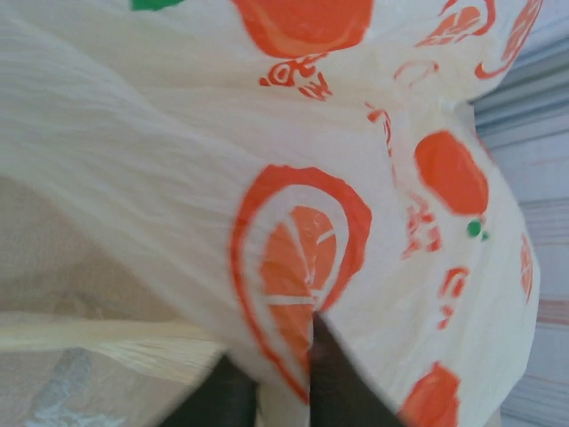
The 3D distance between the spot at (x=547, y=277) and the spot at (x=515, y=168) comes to 13 centimetres.
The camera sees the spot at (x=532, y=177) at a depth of 39 centimetres.
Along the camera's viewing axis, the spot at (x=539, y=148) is 39 centimetres out.
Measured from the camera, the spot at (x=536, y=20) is 32 centimetres away.
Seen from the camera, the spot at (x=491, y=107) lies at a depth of 42 centimetres.
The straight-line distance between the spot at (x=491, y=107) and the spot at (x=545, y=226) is 15 centimetres.
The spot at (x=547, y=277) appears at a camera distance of 38 centimetres.
